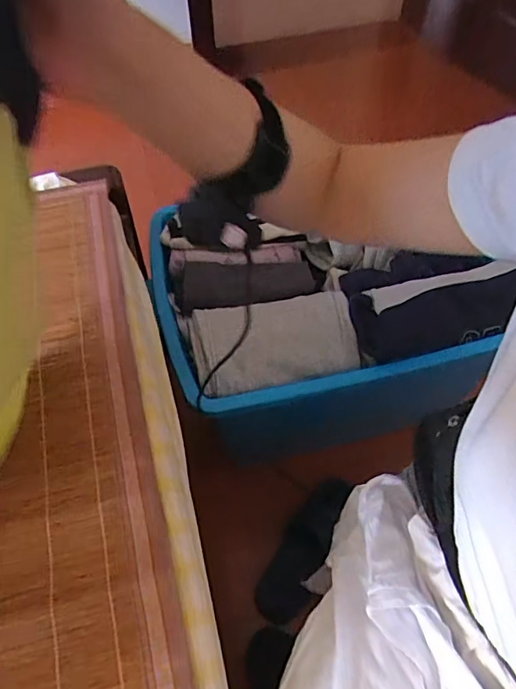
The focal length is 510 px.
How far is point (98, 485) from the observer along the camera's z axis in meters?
0.499

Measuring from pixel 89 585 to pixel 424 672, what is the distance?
30.3 centimetres

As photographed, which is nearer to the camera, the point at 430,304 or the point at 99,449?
the point at 99,449

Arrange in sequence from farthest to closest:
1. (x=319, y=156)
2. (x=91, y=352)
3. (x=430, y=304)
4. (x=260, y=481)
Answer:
(x=260, y=481) > (x=430, y=304) > (x=91, y=352) > (x=319, y=156)

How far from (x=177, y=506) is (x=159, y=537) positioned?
3.5cm

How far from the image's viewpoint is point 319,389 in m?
0.731

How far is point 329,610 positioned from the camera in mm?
509

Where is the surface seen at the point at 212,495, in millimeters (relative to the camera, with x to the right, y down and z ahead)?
(-87, 287, 971)

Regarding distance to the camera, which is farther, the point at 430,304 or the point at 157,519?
the point at 430,304

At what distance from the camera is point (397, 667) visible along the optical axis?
1.448 ft

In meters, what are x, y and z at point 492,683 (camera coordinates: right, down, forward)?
(0.194, 0.279, 0.421)

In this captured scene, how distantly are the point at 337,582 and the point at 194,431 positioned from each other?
450 mm

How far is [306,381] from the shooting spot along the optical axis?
0.730 meters

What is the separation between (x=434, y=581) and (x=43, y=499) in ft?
1.244

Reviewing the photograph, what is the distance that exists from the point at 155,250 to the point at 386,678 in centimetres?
71.0

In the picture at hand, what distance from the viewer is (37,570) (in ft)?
1.489

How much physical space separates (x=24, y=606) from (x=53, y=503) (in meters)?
0.090

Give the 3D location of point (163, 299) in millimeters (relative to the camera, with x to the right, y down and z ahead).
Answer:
(-157, -74, 843)

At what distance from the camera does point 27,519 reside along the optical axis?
1.578ft

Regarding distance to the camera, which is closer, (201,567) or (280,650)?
(201,567)

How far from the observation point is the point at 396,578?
482 millimetres

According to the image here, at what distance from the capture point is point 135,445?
1.724ft

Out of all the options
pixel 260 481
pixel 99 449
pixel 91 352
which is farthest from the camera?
pixel 260 481
